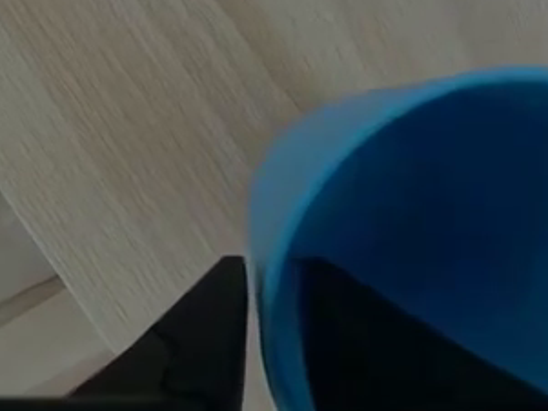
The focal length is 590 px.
How far off is point (445, 340) from whoever took this picture? Use centimeters. Digits only.
7.5
Point (42, 66) is how far from the camera? Use centimeters. Digits only.
17.4
Depth estimate for point (97, 62), please. Use centimeters. Digits only.
17.6
Give me the depth of point (15, 366). Use centimeters. Digits only.
34.3
Which lies at the greater depth: point (188, 213) or point (377, 331)?
point (188, 213)
Tell me the distance between point (42, 66) and point (445, 340). Use centimeters. Digits only.
14.8
